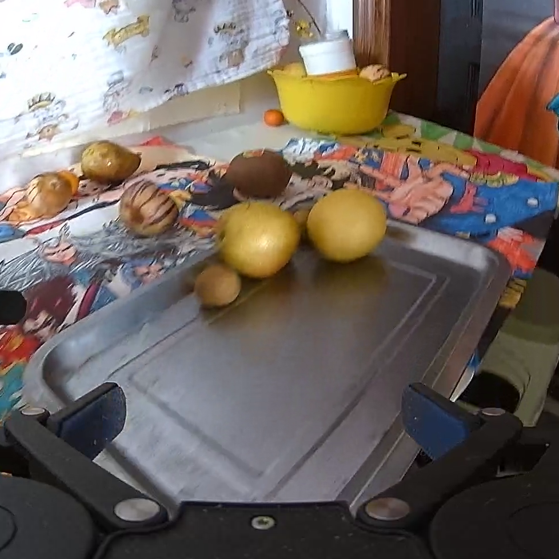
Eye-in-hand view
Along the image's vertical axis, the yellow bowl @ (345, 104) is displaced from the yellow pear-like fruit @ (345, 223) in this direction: up.
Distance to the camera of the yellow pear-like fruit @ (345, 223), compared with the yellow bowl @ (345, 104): closer.
